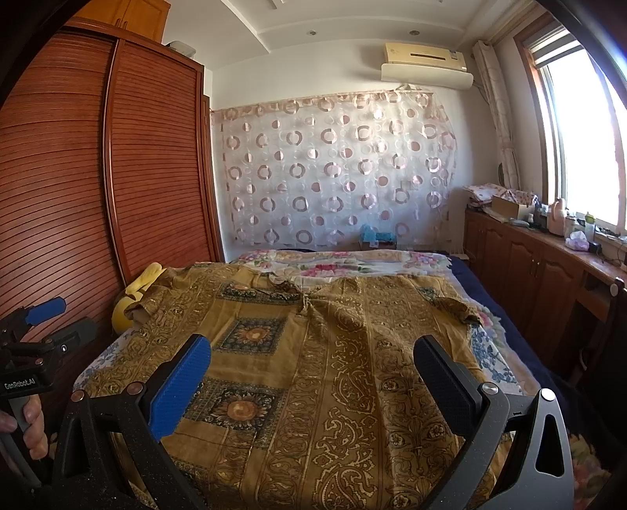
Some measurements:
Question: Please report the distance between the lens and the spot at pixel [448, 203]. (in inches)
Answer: 77.0 in

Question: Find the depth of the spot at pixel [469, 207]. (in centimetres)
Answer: 189.5 cm

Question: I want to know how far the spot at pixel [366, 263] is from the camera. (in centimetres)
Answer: 142.7 cm

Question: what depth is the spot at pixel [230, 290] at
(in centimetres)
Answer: 50.8 cm

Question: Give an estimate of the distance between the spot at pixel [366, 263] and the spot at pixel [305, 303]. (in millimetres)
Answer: 1017 mm

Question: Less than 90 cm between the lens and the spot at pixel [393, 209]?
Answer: No

